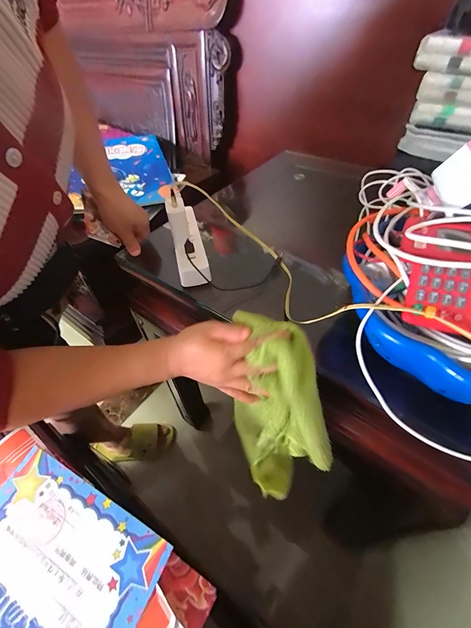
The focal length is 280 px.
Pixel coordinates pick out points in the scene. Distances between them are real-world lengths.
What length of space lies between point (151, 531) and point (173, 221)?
37.2cm

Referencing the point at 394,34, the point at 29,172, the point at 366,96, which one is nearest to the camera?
the point at 29,172

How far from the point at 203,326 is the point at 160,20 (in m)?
0.976

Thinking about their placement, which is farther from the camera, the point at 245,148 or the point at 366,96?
the point at 245,148

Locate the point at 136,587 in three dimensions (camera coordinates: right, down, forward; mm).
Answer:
(-92, 254, 258)

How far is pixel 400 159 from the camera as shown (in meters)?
0.392

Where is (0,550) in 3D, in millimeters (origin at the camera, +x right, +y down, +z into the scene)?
(-241, 243, 286)

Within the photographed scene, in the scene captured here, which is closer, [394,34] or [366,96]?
[394,34]

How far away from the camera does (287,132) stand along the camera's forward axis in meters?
0.839

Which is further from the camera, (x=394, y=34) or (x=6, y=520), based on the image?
(x=394, y=34)

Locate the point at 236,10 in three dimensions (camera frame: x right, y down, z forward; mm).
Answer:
(2, -748, 687)

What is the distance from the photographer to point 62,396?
320 mm

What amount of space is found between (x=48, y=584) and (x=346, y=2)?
3.554 feet

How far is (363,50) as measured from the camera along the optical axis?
634 millimetres

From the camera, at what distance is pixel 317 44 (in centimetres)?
68.5

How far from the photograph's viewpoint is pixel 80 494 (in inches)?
12.07

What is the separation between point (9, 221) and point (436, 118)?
0.488 meters

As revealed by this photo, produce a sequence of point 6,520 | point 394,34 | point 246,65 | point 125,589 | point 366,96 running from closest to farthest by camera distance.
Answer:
point 125,589 → point 6,520 → point 394,34 → point 366,96 → point 246,65

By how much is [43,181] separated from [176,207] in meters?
0.179

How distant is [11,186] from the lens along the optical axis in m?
0.212

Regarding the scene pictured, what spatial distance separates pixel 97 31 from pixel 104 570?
135.6 centimetres

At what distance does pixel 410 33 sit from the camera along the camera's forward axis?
561 mm

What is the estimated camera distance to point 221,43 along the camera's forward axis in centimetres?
73.0
